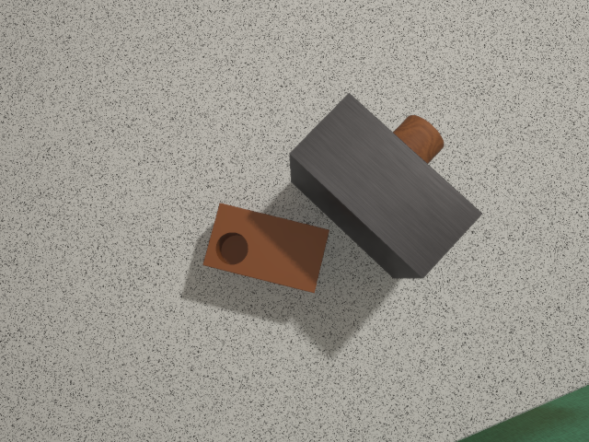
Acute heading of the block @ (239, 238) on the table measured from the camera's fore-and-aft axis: 74°
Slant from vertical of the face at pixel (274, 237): 90°
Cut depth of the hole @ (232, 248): 2.7 centimeters
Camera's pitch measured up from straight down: 7°
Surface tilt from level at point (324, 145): 0°
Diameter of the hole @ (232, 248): 2.6 centimeters
